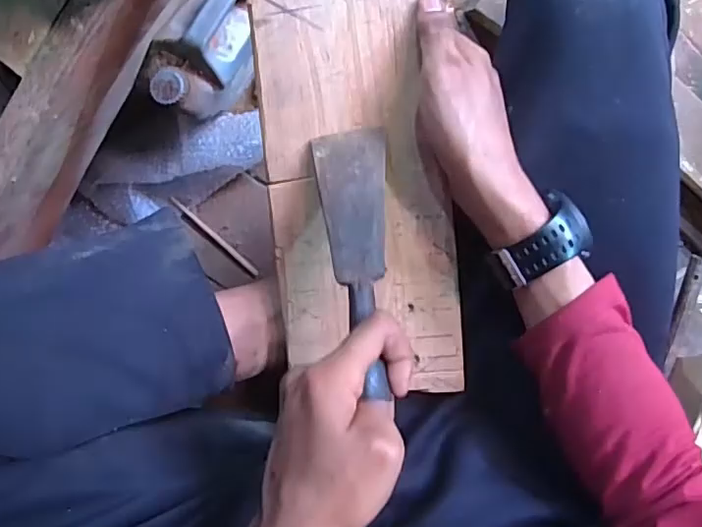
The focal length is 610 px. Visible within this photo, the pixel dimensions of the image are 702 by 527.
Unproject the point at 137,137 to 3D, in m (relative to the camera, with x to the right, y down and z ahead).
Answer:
(-0.330, -0.197, 0.885)

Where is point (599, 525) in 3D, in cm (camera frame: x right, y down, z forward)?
(17.8, 18.2, 37.3)

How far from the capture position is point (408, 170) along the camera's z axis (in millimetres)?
376

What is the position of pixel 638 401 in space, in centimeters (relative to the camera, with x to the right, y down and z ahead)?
(17.6, 8.3, 33.2)

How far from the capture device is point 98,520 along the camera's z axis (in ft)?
1.081

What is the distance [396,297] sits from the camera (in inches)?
15.55

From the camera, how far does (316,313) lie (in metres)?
0.403

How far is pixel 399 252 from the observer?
390mm

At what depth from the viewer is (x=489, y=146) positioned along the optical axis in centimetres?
33.0

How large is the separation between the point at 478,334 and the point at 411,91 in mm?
173

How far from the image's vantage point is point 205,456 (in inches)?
15.33

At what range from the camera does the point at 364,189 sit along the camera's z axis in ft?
1.169

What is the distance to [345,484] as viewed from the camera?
0.913 feet

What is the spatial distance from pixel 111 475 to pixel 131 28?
422 millimetres
